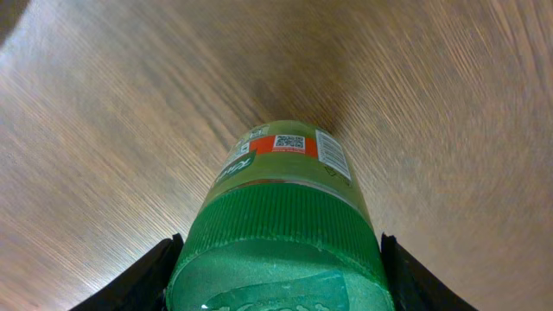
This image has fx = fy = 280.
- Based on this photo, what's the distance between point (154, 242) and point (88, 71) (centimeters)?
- Measured point to point, point (154, 242) and point (88, 71) are 12.5 centimeters apart.
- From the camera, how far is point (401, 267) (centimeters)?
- Relative to the camera, point (401, 267) sits at a depth of 7.4 centimeters.
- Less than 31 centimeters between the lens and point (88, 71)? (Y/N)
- Y.
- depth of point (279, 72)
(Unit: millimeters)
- In camera coordinates, point (279, 72) has a depth of 159 millimeters.
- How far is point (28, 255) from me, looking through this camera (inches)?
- Point (28, 255) has a depth from the camera of 8.7 inches.
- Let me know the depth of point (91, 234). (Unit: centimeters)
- Point (91, 234) appears at a camera distance of 20.9 centimeters.
